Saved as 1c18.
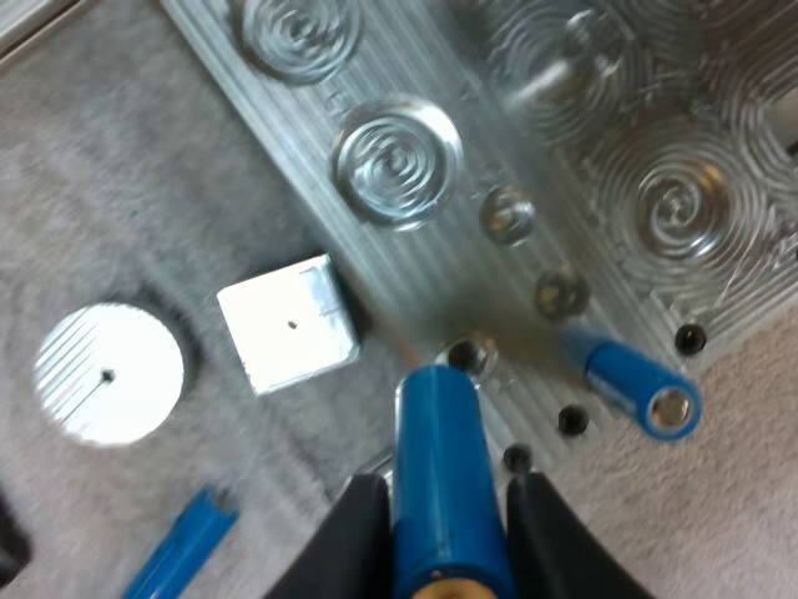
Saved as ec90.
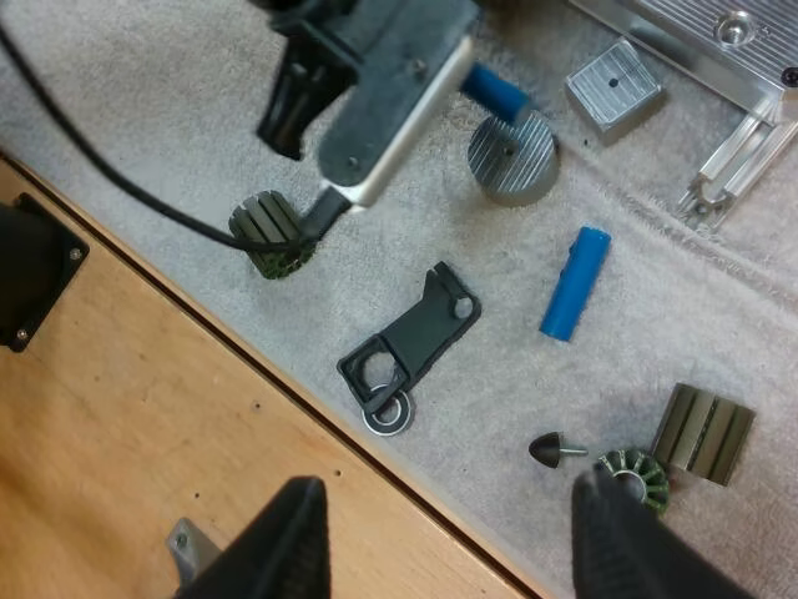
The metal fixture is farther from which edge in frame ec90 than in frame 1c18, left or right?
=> left
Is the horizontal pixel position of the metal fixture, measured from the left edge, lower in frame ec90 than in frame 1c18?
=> no
